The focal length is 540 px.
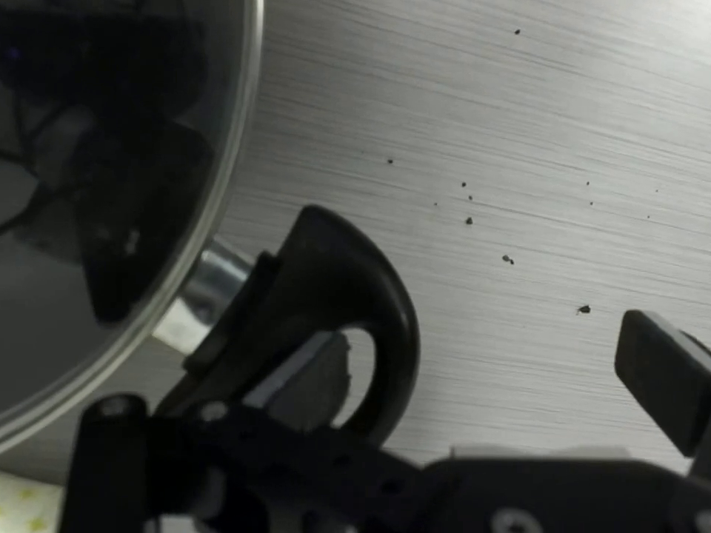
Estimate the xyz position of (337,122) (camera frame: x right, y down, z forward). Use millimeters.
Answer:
(-8, -62, 235)

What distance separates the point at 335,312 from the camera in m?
0.147

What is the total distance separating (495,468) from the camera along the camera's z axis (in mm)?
92

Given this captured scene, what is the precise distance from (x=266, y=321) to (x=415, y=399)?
0.155 m

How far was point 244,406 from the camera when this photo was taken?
0.370ft

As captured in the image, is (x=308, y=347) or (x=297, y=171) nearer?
(x=308, y=347)

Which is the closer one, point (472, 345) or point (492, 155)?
point (492, 155)

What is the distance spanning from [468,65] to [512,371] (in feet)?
0.506

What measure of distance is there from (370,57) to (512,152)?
0.255 feet

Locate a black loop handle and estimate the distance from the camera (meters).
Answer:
(366, 267), 0.146 meters

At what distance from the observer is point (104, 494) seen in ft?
0.285

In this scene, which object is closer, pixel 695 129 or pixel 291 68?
pixel 291 68

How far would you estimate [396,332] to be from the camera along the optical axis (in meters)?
0.150

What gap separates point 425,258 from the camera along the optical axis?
258 millimetres

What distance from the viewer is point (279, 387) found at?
0.381ft

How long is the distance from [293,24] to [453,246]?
120 mm

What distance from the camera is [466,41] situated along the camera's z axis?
0.762ft

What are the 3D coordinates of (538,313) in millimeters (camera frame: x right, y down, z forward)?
(93, 24, 275)
